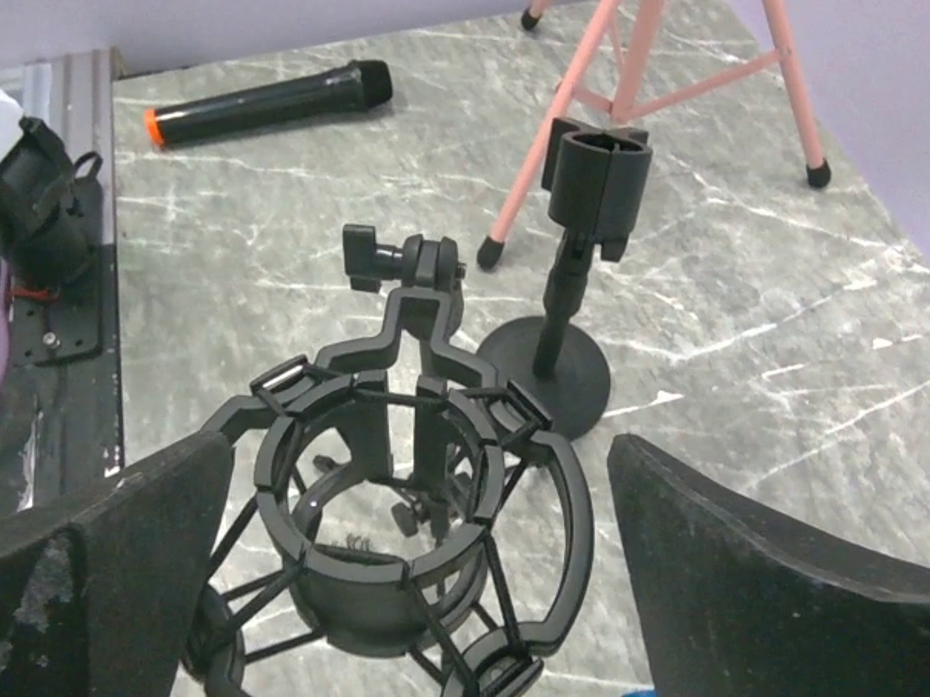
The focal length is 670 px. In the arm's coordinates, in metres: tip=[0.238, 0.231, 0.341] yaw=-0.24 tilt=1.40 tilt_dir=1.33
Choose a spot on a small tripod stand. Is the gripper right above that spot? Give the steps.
Small tripod stand: at (544, 353)
Going straight down, the gripper lands at: (431, 649)
Error right in the picture ~ 0.081 m
Error up in the picture ~ 0.194 m
Picture right, in the arm's axes = (cos(yaw), sin(yaw)) = (cos(-0.24), sin(-0.24)) = (0.971, -0.238)
Picture up, in the arm's axes = (-sin(yaw), cos(yaw)) = (0.238, 0.971)
Move = error right * picture right + error up * picture up = 0.081 * (0.971, -0.238) + 0.194 * (0.238, 0.971) = (0.125, 0.169) m
Goal = tip + move = (0.238, 0.231) + (0.125, 0.169) = (0.363, 0.400) m
Distance to move = sqrt(0.125**2 + 0.169**2) = 0.210 m
Lined up (within 0.02 m)? 0.210 >= 0.02, so no
